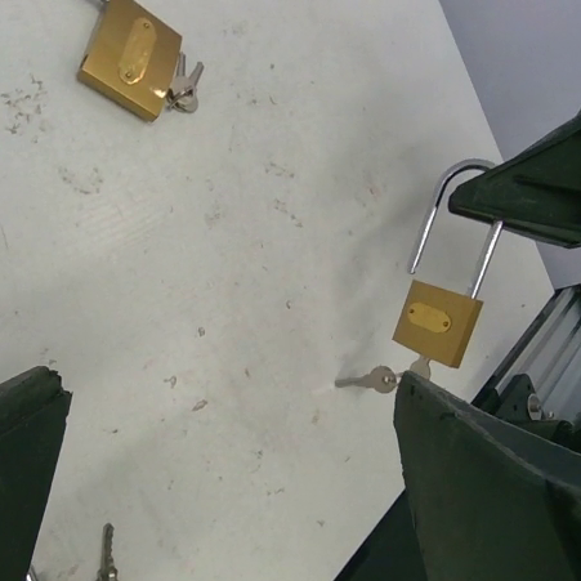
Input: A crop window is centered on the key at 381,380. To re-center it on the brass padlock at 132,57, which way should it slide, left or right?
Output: Left
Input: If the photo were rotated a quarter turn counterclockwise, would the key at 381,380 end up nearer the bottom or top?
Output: Top
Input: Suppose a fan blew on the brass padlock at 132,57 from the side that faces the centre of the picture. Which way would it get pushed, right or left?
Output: Left
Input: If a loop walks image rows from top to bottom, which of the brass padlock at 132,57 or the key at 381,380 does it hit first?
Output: The brass padlock
